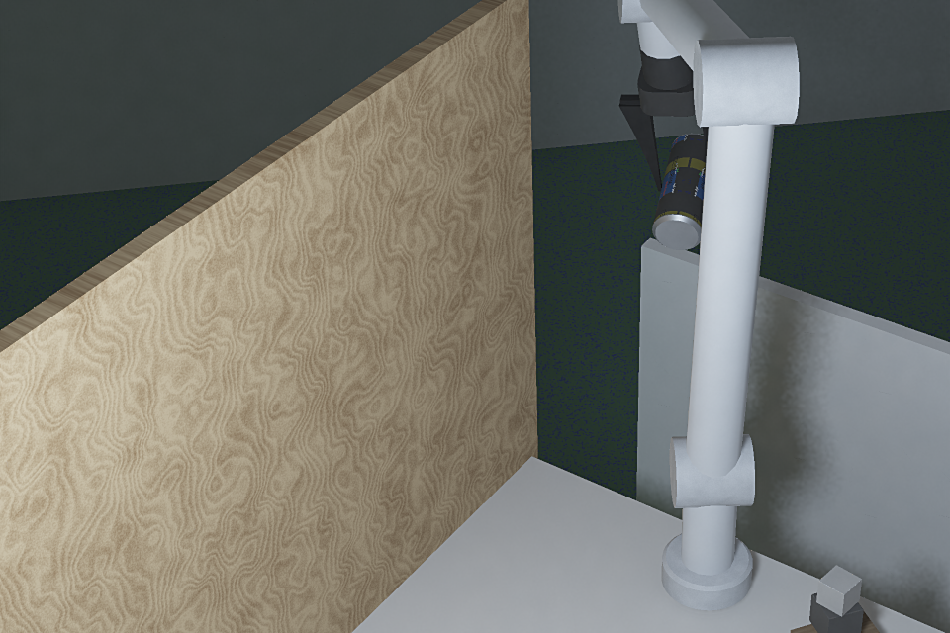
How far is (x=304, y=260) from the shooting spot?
1689mm

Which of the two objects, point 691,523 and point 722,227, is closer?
point 722,227

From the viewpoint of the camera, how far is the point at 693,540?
1.96m

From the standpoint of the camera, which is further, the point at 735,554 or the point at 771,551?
the point at 771,551

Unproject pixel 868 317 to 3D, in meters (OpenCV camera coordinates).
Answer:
(0.440, 0.002, 2.165)

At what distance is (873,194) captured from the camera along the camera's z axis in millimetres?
4316

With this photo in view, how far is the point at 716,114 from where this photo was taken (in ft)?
5.11

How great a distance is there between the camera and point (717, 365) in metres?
1.78

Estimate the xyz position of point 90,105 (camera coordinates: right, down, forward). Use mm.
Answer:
(-856, -470, 4304)

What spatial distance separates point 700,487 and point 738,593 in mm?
151

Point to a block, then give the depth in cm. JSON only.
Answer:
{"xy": [839, 590], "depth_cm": 187.2}

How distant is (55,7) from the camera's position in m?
4.16

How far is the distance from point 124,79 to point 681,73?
8.428 feet

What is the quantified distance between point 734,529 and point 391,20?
2512 millimetres

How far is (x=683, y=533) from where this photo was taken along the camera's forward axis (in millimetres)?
1969

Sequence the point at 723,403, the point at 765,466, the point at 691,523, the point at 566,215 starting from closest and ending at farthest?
the point at 723,403 → the point at 691,523 → the point at 765,466 → the point at 566,215

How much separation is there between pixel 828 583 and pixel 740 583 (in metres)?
0.12

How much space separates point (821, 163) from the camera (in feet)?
14.52
